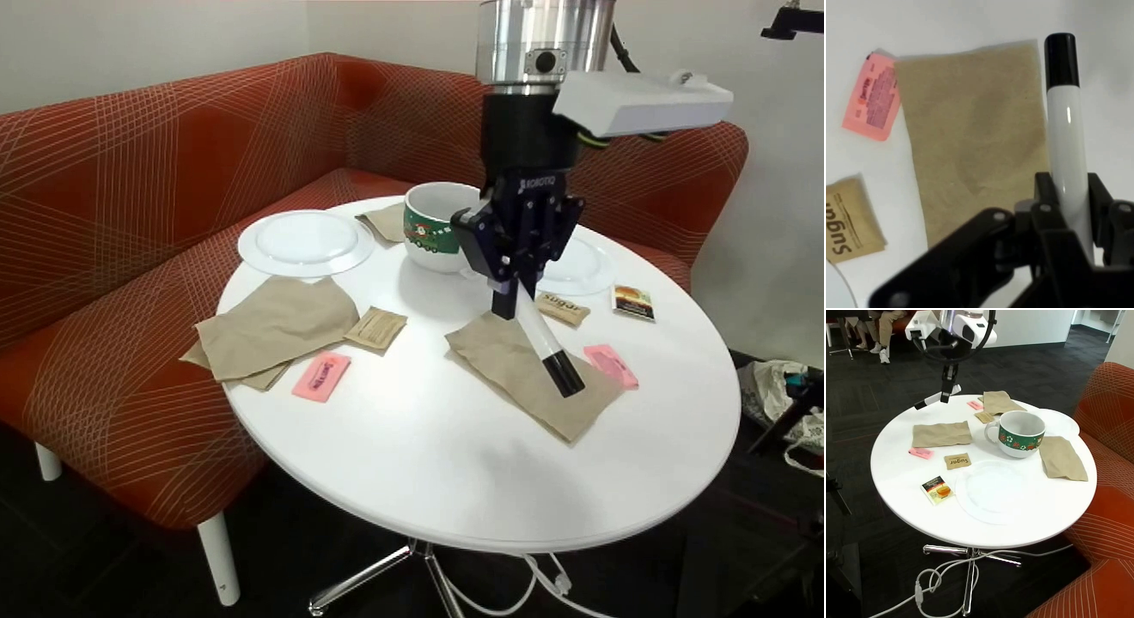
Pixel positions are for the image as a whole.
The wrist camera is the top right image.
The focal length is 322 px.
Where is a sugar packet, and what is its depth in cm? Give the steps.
Pixel: (842, 219)
Edges: (828, 184), (856, 257)
Span in the image = √((856 - 828)² + (257 - 184)²) = 78 px
True span ≈ 6.2 cm
Depth = focal length × true span / span in the image = 322 × 6.2 / 78 = 25.6 cm
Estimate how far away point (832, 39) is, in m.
0.236
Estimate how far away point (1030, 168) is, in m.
0.258
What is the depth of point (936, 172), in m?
0.253
